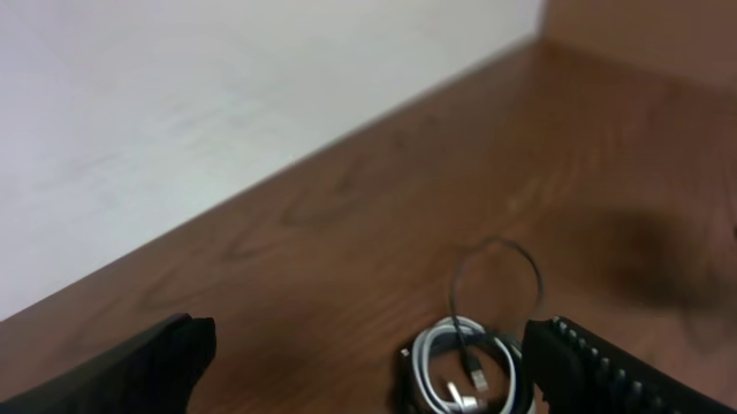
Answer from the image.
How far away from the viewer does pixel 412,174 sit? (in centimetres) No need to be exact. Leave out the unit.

60

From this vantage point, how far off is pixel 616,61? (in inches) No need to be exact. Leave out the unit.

32

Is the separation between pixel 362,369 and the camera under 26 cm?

no

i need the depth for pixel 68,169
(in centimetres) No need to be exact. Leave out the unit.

42

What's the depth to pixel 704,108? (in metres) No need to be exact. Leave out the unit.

0.68

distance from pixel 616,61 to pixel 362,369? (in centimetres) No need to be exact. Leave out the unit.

86

